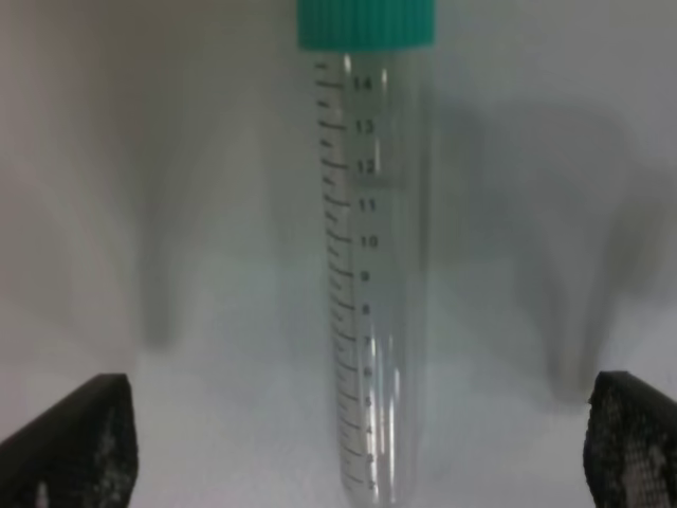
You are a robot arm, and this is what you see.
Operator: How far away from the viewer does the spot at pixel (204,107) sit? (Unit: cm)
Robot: 13.0
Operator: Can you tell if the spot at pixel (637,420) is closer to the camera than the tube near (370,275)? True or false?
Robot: True
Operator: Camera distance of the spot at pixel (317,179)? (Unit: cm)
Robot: 13.4
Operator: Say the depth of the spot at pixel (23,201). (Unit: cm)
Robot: 13.9
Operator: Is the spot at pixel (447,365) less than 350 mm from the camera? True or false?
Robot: True
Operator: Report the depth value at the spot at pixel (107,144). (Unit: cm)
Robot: 13.4
